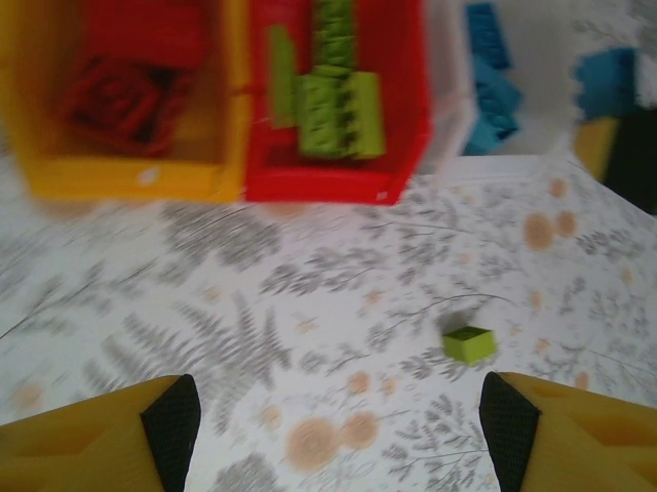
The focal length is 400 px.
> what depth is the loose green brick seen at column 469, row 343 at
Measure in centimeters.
32.6
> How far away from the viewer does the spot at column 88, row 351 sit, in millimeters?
258
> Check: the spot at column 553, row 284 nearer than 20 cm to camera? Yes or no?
no
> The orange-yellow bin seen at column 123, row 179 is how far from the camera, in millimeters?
236
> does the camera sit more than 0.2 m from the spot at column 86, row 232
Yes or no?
yes
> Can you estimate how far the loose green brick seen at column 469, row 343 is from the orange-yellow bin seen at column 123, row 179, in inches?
11.0
